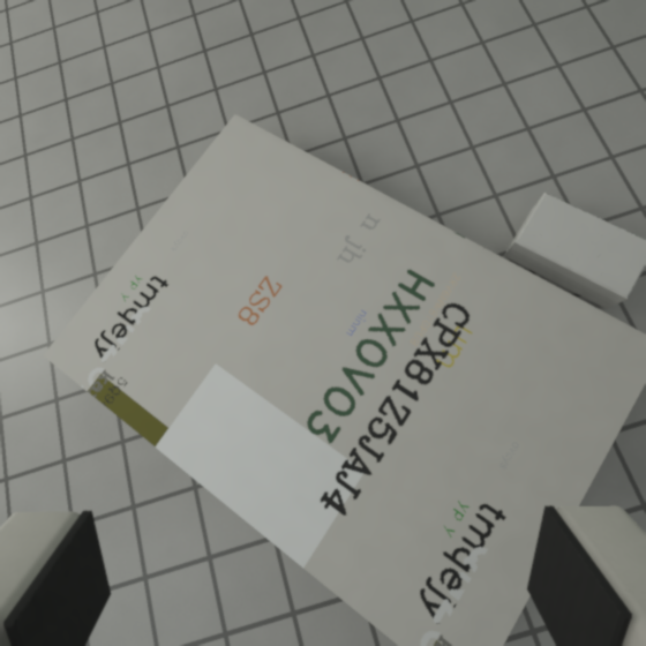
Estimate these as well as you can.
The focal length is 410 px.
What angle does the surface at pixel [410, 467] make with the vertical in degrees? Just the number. 90
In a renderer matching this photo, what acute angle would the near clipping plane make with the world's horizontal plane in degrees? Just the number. 15
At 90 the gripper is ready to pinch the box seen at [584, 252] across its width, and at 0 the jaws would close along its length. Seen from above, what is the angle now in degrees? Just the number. 34
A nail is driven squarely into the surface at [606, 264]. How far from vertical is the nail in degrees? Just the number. 0
